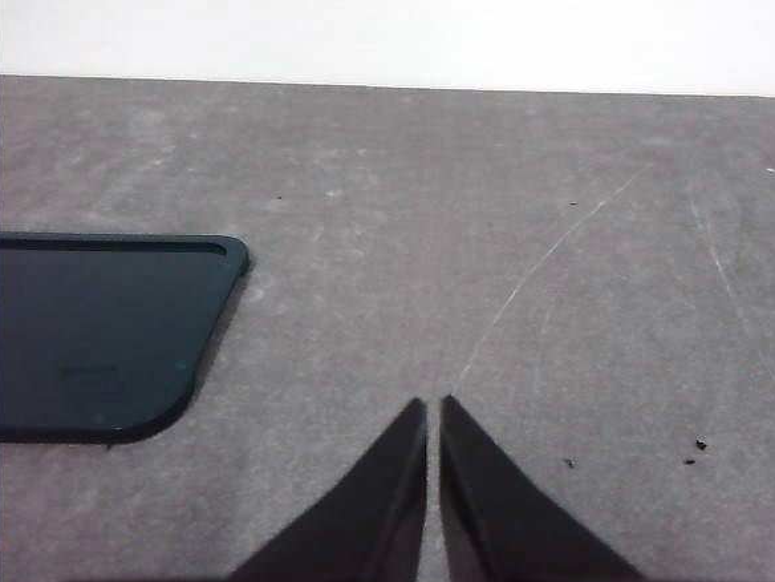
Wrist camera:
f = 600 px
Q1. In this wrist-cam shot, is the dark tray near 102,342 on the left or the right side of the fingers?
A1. left

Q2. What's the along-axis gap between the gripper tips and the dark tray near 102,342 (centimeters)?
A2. 16.5

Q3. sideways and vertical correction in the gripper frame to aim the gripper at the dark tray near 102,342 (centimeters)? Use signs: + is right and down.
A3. [-16.4, 6.9]

